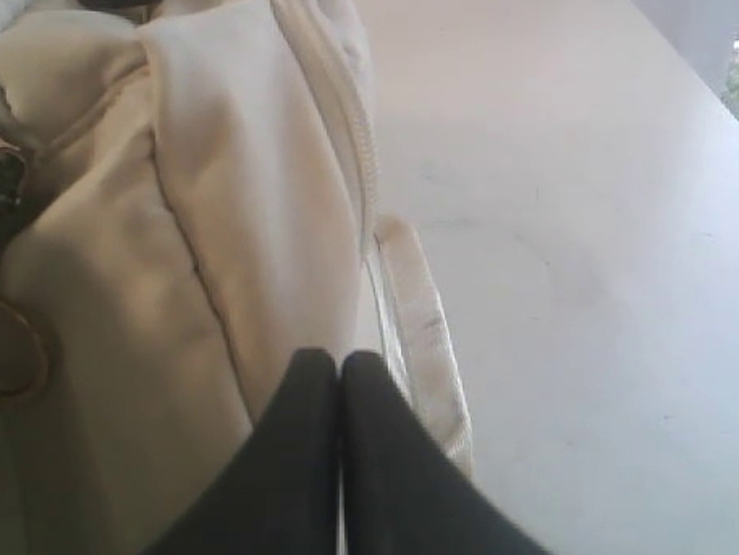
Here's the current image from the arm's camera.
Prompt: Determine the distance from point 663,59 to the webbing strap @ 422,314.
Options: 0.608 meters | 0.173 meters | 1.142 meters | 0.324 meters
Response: 0.324 meters

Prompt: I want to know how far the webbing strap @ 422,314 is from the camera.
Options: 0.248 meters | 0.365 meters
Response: 0.365 meters

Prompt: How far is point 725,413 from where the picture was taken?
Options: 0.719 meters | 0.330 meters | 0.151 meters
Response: 0.330 meters

